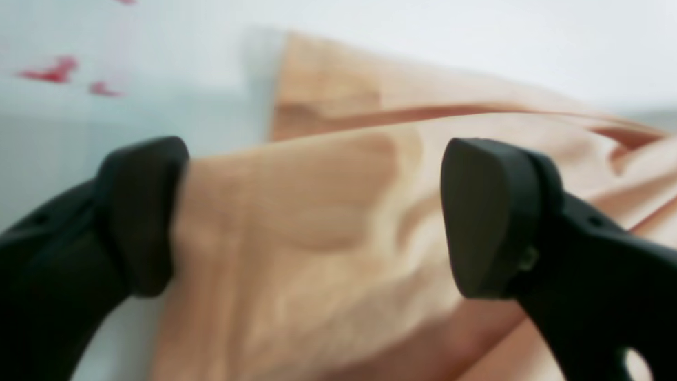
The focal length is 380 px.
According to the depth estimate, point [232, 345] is 11.3 cm from the camera.
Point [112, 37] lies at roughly 11.0 cm from the camera.
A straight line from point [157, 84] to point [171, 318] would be 7.1 cm long.
